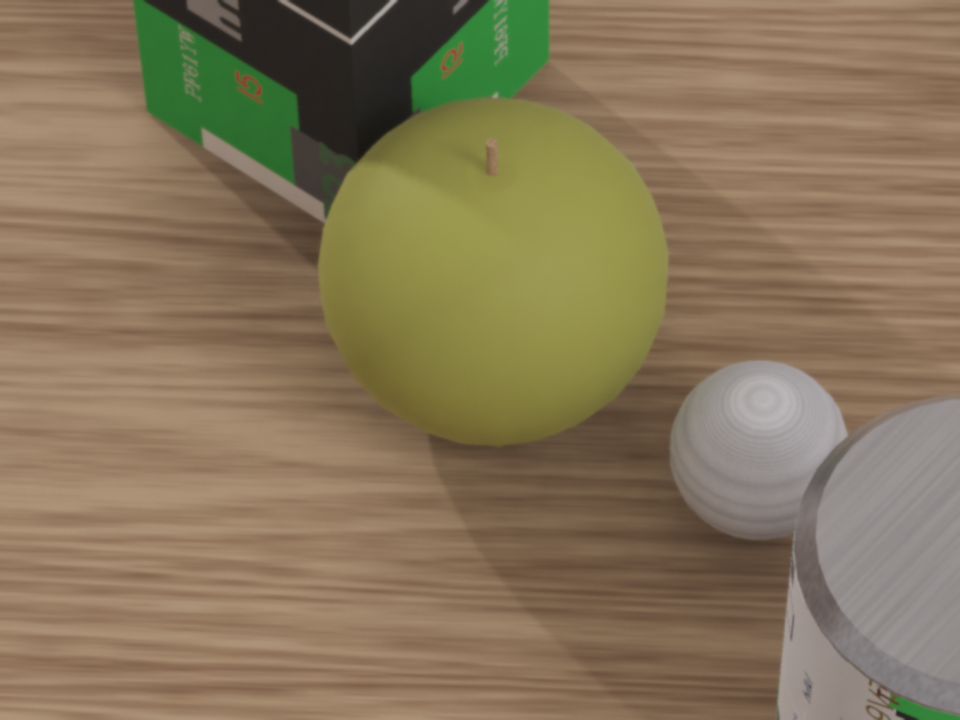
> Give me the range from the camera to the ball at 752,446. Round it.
Estimated at 0.86 meters.
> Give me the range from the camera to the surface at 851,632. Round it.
Estimated at 0.75 meters.
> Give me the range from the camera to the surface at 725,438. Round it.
Estimated at 0.86 meters.
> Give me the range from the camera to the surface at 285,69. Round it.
Estimated at 0.91 meters.
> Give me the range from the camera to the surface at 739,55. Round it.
Estimated at 0.97 meters.
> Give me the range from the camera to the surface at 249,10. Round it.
Estimated at 0.90 meters.
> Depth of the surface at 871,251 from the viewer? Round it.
The depth is 0.94 meters.
